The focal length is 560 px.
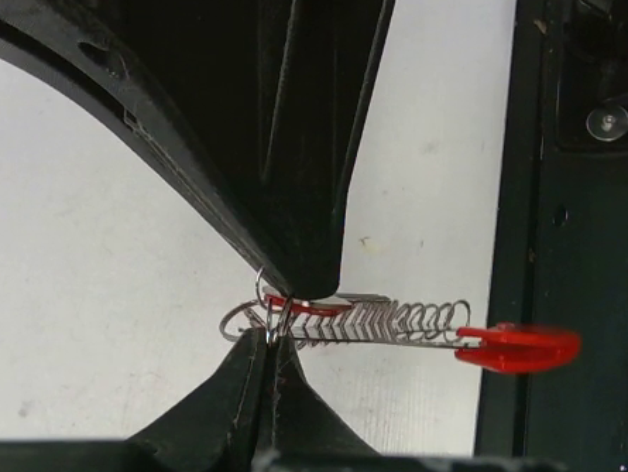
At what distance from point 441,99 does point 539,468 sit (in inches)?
19.69

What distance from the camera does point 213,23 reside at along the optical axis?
0.11m

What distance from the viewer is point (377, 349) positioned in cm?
45.2

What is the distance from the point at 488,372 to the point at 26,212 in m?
0.53

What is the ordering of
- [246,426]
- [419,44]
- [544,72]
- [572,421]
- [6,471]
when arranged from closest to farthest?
[6,471]
[246,426]
[572,421]
[544,72]
[419,44]

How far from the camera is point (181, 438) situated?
7.6 centimetres

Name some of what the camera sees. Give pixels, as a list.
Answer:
- silvery chain (395, 320)
- curved red band (518, 346)
- thin wire ring (243, 320)

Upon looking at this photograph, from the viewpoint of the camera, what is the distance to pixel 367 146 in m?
0.51

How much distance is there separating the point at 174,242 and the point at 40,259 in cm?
17.4

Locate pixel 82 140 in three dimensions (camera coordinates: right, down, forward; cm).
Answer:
(-26.7, -10.9, 63.5)

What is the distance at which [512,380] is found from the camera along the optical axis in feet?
1.36

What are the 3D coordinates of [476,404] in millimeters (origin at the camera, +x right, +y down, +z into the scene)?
(123, 128, 416)

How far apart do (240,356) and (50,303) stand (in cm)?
53.3

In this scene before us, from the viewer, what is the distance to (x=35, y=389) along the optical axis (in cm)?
55.0

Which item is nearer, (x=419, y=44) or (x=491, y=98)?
(x=491, y=98)

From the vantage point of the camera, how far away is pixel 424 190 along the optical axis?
0.48 meters

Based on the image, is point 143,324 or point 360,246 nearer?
point 360,246

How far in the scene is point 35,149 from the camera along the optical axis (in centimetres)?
65.7
